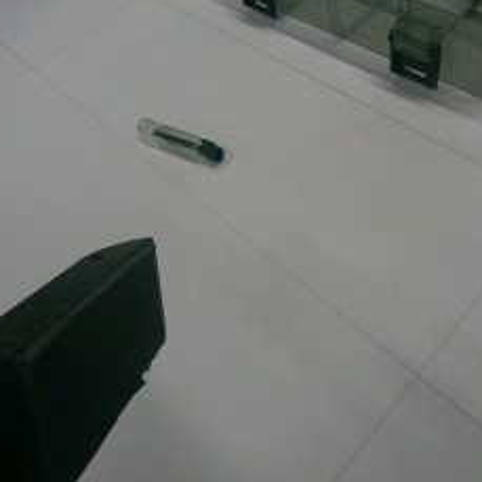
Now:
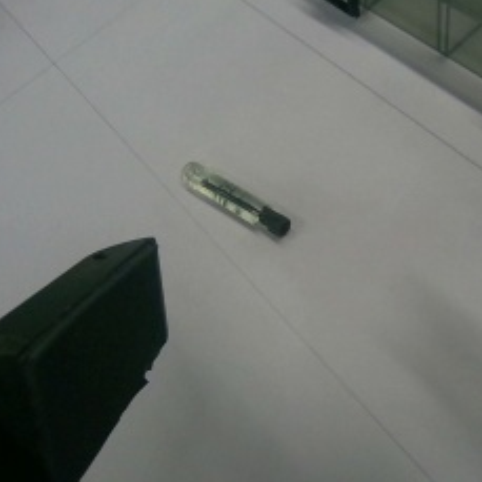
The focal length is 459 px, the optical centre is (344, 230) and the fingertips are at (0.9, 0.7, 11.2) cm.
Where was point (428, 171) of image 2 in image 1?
[329, 112]
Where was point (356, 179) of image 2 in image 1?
[276, 122]
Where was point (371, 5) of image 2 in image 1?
[287, 10]
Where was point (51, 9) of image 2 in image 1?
[29, 31]
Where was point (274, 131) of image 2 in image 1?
[212, 96]
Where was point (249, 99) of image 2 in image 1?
[192, 78]
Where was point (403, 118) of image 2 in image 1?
[311, 81]
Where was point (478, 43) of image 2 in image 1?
[364, 26]
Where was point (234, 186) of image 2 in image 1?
[178, 130]
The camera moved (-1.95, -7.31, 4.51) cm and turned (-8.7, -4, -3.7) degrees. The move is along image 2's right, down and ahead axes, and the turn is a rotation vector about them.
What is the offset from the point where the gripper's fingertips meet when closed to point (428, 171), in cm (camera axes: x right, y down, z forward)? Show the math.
In image 1: (329, 112)
Lens distortion: small
Corrected for the turn = (329, 112) rotated by (8.7, 4, 3.7) degrees = (372, 34)
Parallax in y = 34 - 171 = -137 px
Pixels from centre = 34 - 230 = -196 px
Depth = (focal length · move down - pixels from centre · move ahead) / parallax = (459 · (-7.31) - (-196) · 4.51) / (-137) = (-3355.29 - (-883.96)) / (-137) = -2471.33 / (-137) = 18.0 cm
Right of the camera = (x - centre x) · depth / focal length = (428 - 344) · 18.0 / 459 = 3.3 cm
Down from the camera = (y - centre y) · depth / focal length = (171 - 230) · 18.0 / 459 = -2.3 cm
From the fingertips = (right, down, depth) - fingertips = (3.3, -2.3, 18.0) - (0.9, 0.7, 11.2) = (2.4, -3.0, 6.8) cm
Between the fingers? no
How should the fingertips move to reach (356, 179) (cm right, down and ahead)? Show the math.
In image 1: (276, 122)
Lens distortion: small
Corrected for the turn = (276, 122) rotated by (8.7, 4, 3.7) degrees = (316, 43)
Parallax in y = 43 - 179 = -136 px
Pixels from centre = 43 - 230 = -187 px
Depth = (focal length · move down - pixels from centre · move ahead) / parallax = (459 · (-7.31) - (-187) · 4.51) / (-136) = (-3355.29 - (-843.37)) / (-136) = -2511.92 / (-136) = 18.5 cm
Right of the camera = (x - centre x) · depth / focal length = (356 - 344) · 18.5 / 459 = 0.5 cm
Down from the camera = (y - centre y) · depth / focal length = (179 - 230) · 18.5 / 459 = -2.1 cm
From the fingertips = (right, down, depth) - fingertips = (0.5, -2.1, 18.5) - (0.9, 0.7, 11.2) = (-0.4, -2.8, 7.3) cm
Between the fingers? no
